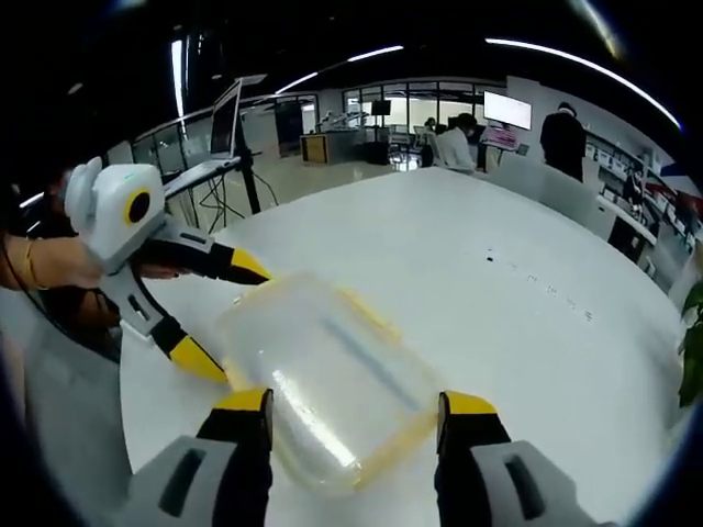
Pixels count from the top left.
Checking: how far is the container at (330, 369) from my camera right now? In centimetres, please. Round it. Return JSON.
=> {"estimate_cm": 19}
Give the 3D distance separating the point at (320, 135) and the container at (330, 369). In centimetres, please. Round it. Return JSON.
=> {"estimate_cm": 474}
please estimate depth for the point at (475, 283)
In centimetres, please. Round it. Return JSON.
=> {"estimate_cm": 30}
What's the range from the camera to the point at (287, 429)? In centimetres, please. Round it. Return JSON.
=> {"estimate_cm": 15}
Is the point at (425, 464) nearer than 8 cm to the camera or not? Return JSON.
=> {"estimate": false}
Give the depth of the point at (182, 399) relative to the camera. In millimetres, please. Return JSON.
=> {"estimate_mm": 173}
